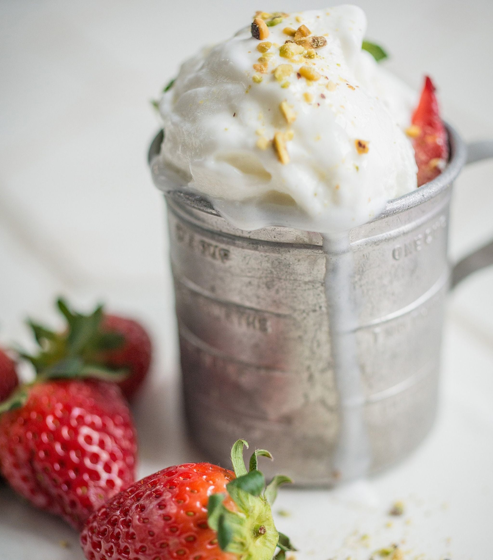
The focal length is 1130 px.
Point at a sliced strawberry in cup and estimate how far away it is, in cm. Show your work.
Position in the image: (428, 135)
Edge pixels: (426, 76), (430, 180)
Apparent size = sqrt((430 - 426)^2 + (180 - 76)^2) = 104 px
Physical size: about 2.9 cm
Depth = focal length * physical size / apparent size = 1130 * 2.9 / 104 = 31.5 cm
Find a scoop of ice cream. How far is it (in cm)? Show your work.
Position in the image: (291, 124)
Edge pixels: (163, 120), (407, 124)
Apparent size = sqrt((407 - 163)^2 + (124 - 120)^2) = 244 px
Physical size: about 6.1 cm
Depth = focal length * physical size / apparent size = 1130 * 6.1 / 244 = 28.2 cm
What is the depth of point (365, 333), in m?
0.309
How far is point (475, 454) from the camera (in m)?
0.345
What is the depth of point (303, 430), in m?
0.324
